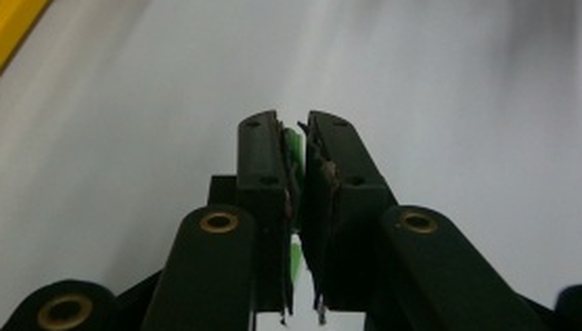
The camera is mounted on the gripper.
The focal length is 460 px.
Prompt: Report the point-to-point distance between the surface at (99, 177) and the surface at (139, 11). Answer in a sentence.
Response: The distance of the surface at (99, 177) from the surface at (139, 11) is about 9.6 cm.

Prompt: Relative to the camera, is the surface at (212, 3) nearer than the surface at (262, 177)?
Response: No.

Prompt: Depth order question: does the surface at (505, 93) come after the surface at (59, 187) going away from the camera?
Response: Yes.

